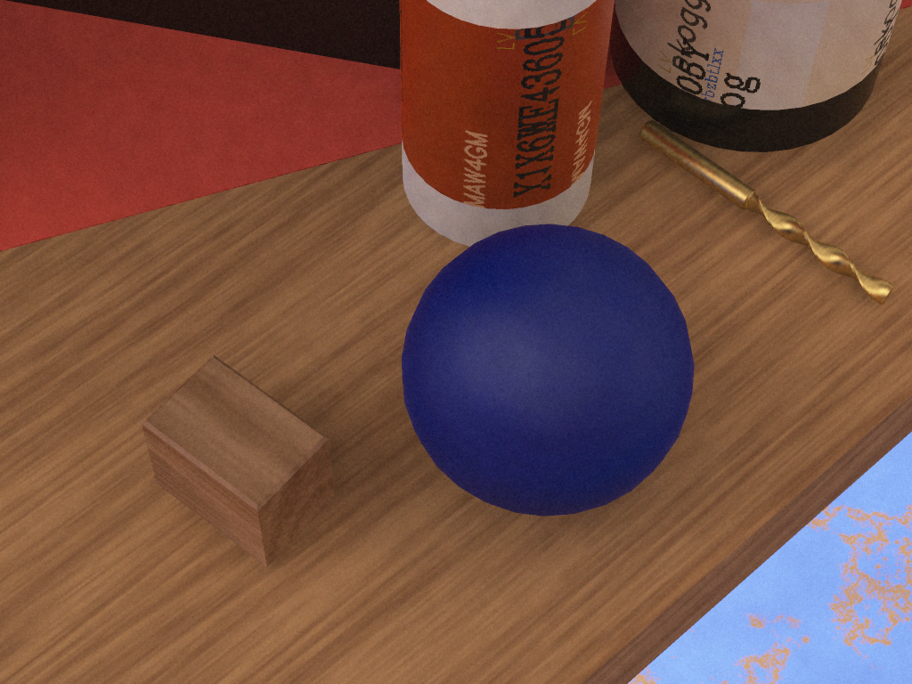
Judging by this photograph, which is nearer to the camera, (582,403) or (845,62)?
(582,403)

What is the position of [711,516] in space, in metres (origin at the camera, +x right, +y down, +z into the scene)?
(0.052, 0.035, 0.363)

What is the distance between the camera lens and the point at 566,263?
1.075 feet

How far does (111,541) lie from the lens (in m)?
0.357

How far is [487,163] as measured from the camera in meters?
0.373

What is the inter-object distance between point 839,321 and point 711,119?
0.056 m

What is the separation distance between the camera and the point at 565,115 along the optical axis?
1.200 feet

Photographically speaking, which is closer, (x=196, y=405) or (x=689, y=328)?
(x=196, y=405)

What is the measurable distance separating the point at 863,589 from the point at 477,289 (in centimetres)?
107.9

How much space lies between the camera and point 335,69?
42.7cm

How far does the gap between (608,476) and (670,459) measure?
4.3 centimetres

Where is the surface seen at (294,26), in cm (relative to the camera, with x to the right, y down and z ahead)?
(-3.8, -7.5, 42.3)

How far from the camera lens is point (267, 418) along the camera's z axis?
34.4 cm

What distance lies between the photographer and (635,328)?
1.066 feet

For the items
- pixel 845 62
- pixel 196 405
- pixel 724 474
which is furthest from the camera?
pixel 845 62

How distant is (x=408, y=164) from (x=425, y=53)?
1.70 inches

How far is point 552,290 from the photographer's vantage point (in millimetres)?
323

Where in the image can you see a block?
(240, 460)
